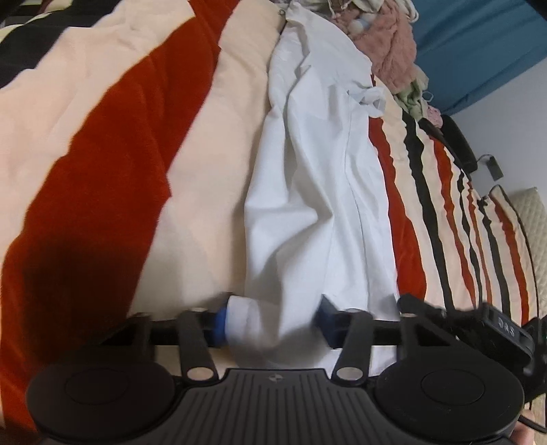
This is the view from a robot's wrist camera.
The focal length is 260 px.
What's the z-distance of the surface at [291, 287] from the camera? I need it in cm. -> about 13.7 centimetres
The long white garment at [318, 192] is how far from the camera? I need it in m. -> about 0.190 metres
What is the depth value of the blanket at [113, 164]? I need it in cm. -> about 13.5 centimetres
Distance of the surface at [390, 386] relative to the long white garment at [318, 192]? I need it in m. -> about 0.156 metres
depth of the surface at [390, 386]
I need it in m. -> about 0.053 metres
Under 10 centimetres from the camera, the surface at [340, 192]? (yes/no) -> no
